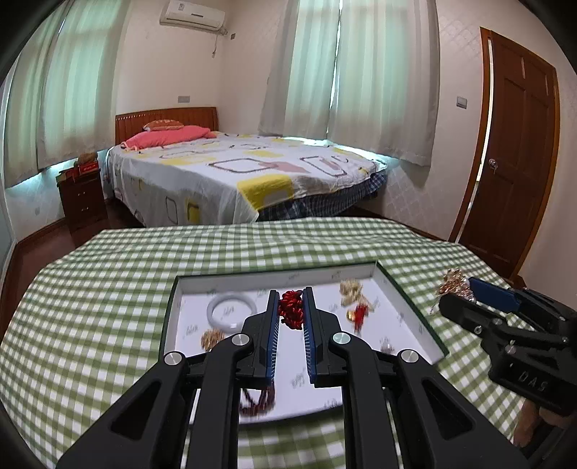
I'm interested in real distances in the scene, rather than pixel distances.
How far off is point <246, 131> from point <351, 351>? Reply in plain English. Around 2.68 m.
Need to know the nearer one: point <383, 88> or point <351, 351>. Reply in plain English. It looks like point <351, 351> is nearer.
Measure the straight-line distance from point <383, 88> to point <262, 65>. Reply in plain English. About 1.42 m.
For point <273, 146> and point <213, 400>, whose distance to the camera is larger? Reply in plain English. Point <273, 146> is further.
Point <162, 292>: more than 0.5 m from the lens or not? no
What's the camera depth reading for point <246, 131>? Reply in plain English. Its depth is about 2.33 m.
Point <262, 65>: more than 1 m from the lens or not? yes
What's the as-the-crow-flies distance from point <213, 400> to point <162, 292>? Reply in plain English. Estimated: 0.32 m.
